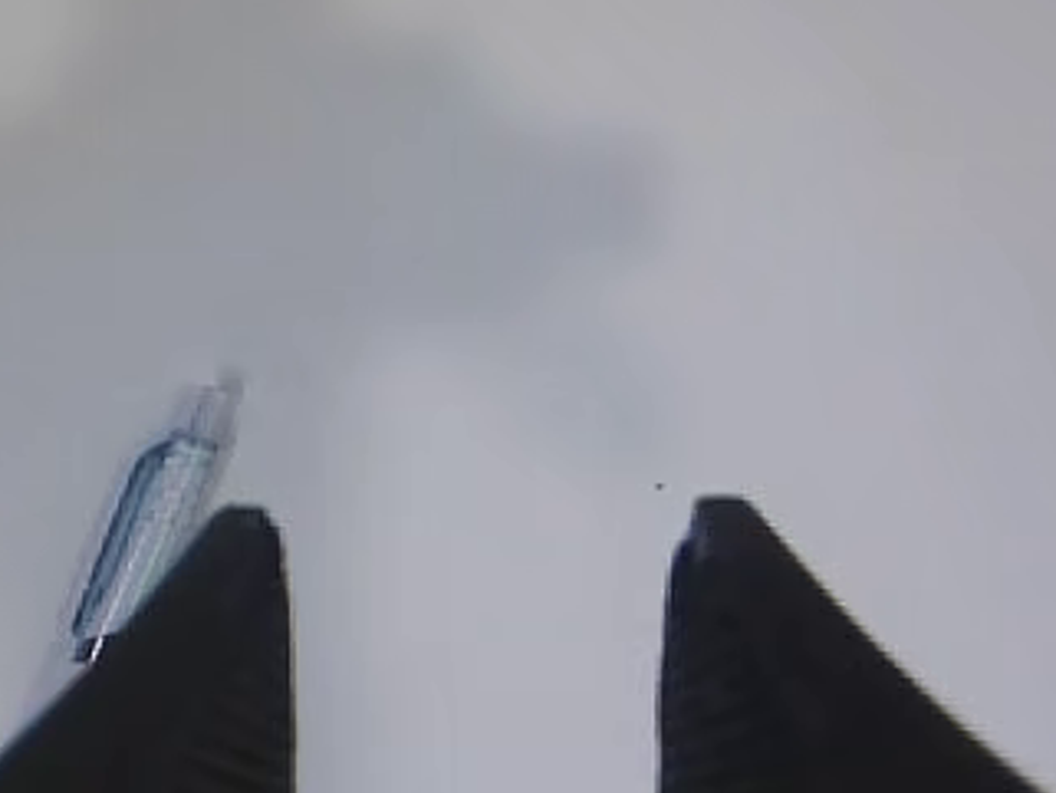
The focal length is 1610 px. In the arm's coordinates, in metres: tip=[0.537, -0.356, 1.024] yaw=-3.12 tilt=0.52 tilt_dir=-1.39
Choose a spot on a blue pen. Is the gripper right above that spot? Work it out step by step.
Blue pen: at (159, 511)
Going straight down, the gripper lands at: (543, 416)
Gap right in the image ~ -0.082 m
Gap up in the image ~ -0.019 m
Image right, in the arm's axes = (cos(yaw), sin(yaw)) = (cos(-3.12), sin(-3.12)) = (-1.000, -0.022)
Image up, in the arm's axes = (-sin(yaw), cos(yaw)) = (0.022, -1.000)
Move = gap right * image right + gap up * image up = -0.082 * (-1.000, -0.022) + (-0.019) * (0.022, -1.000) = (0.082, 0.021) m
New position = tip + move = (0.537, -0.356) + (0.082, 0.021) = (0.619, -0.335) m
Distance to move = sqrt(0.082**2 + 0.021**2) = 0.085 m
Lined up (within 0.02 m)? 0.085 >= 0.02, so no
